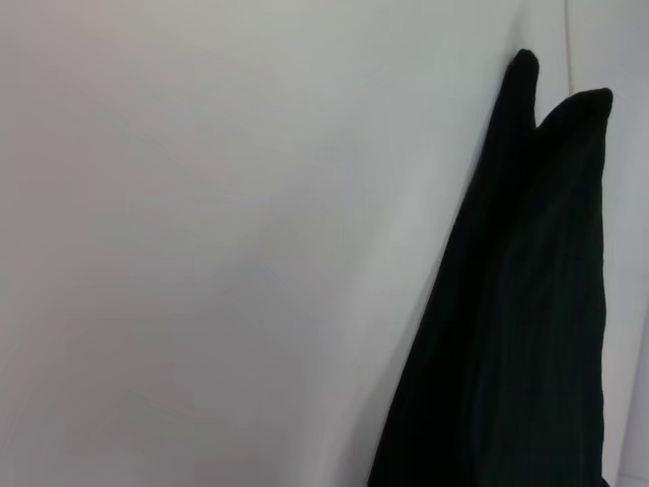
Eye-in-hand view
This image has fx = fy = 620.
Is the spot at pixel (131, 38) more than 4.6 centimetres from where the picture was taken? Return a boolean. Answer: True
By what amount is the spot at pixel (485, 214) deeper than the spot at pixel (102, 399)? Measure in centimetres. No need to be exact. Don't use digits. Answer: Thirteen centimetres
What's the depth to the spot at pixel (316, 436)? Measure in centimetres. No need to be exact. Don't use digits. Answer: Fourteen centimetres
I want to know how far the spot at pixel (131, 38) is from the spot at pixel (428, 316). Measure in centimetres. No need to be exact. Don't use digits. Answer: Thirteen centimetres
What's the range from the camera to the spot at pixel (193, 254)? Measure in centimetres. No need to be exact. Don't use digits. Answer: Ten centimetres
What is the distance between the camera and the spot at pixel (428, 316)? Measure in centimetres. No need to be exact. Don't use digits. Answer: Twenty centimetres
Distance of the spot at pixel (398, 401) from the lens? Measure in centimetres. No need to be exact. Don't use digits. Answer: Nineteen centimetres
